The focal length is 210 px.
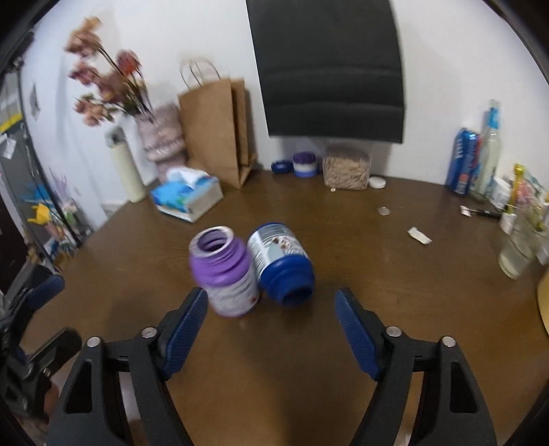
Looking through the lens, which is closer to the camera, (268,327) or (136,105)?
(268,327)

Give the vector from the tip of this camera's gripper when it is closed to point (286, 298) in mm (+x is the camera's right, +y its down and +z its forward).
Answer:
(15, 34, 85)

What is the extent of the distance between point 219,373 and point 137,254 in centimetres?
29.1

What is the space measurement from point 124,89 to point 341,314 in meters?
0.601

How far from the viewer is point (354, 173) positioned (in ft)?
1.282

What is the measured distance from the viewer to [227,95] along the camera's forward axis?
1.243 ft

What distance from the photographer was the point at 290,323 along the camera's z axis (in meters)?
0.223

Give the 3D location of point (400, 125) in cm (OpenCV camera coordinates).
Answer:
(20.6, -17.0, 25.9)

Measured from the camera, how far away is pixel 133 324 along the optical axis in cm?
23.6

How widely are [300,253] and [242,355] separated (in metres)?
0.130

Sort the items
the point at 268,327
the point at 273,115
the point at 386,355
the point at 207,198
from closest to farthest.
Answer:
the point at 386,355 < the point at 268,327 < the point at 273,115 < the point at 207,198

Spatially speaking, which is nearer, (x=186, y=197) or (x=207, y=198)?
(x=186, y=197)

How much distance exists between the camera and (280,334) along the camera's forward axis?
21.5 cm

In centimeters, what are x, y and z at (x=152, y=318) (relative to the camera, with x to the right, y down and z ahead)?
(-16.5, 12.0, 24.3)

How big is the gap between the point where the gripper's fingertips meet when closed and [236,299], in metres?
0.101

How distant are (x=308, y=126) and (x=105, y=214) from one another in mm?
1393

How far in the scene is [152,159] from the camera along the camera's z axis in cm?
49.6

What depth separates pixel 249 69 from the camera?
38.2 cm

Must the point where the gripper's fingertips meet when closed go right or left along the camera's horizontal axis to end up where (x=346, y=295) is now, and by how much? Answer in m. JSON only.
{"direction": "right", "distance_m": 0.039}

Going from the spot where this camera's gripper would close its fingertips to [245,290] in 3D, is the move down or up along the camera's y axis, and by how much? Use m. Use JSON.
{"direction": "down", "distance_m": 0.024}

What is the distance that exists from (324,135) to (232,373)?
0.375 m

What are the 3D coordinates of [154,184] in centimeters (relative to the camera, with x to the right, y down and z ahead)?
(-38.9, -15.8, 61.4)

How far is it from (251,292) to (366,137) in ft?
0.976

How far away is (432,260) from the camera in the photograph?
0.248m

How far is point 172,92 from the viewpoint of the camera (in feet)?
1.523

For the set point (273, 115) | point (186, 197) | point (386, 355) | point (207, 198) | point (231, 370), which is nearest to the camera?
point (386, 355)

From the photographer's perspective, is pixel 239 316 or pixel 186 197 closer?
pixel 239 316
